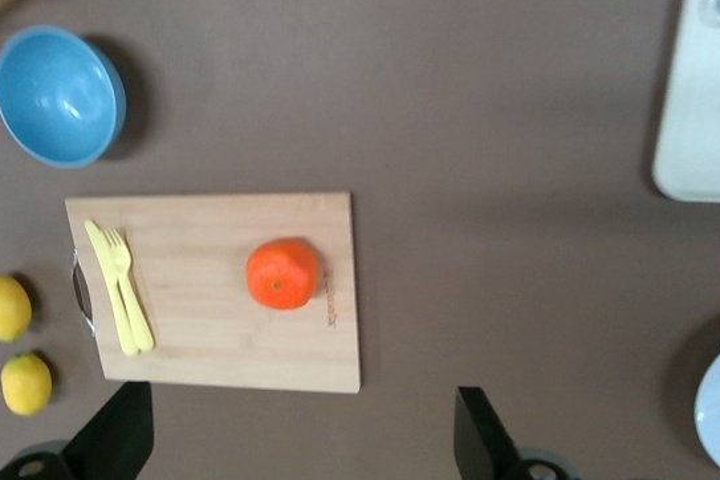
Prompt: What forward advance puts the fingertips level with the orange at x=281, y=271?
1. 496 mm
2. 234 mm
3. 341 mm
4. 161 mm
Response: 3

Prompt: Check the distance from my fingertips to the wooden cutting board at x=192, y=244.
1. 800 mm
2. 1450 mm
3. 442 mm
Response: 3

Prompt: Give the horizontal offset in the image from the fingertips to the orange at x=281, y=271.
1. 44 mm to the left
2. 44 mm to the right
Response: 1

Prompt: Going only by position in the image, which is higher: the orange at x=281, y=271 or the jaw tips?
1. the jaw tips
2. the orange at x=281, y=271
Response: 2

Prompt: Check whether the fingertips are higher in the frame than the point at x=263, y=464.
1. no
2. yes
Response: 2

